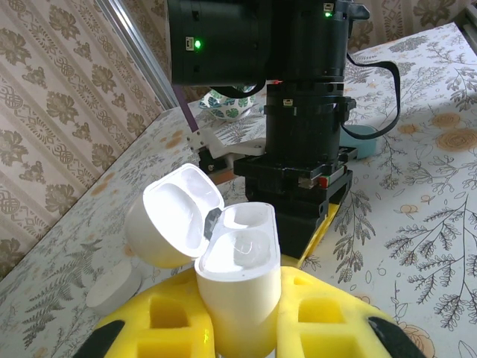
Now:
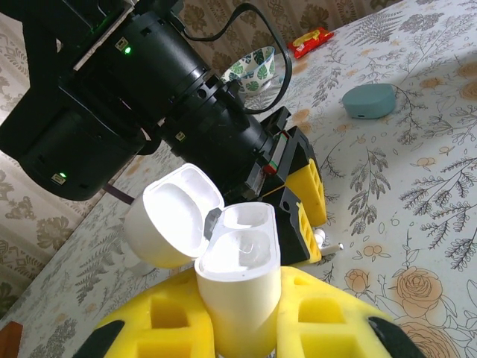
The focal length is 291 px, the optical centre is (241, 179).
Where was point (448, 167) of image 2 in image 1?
[430, 217]
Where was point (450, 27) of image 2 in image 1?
[422, 78]
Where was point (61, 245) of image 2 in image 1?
[8, 271]
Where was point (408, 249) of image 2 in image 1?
[396, 302]
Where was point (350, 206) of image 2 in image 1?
[335, 250]
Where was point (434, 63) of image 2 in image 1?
[410, 109]
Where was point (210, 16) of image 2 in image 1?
hidden
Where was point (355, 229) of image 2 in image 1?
[341, 276]
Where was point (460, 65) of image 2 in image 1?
[434, 115]
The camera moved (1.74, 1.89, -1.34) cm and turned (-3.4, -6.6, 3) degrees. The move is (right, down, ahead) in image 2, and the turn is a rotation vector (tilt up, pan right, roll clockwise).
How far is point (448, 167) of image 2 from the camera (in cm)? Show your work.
Same point in image 1: (430, 217)
Lens distortion: small
Without the rotation = (430, 217) rotated by (3.4, 6.6, -3) degrees = (482, 190)
Disparity in x = 482 - 448 = 34 px
Pixels from centre = 482 - 241 = 241 px
Depth = (focal length * move right - pixels from centre * move ahead) / disparity = (291 * 1.74 - 241 * (-1.34)) / 34 = (506.34 - (-322.94)) / 34 = 829.28 / 34 = 24.4 cm
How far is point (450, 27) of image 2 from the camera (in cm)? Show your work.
Same point in image 1: (422, 78)
Lens distortion: small
Without the rotation = (422, 78) rotated by (3.4, 6.6, -3) degrees = (471, 37)
Disparity in x = 471 - 450 = 21 px
Pixels from centre = 471 - 241 = 230 px
Depth = (focal length * move right - pixels from centre * move ahead) / disparity = (291 * 1.74 - 230 * (-1.34)) / 21 = (506.34 - (-308.2)) / 21 = 814.54 / 21 = 38.8 cm
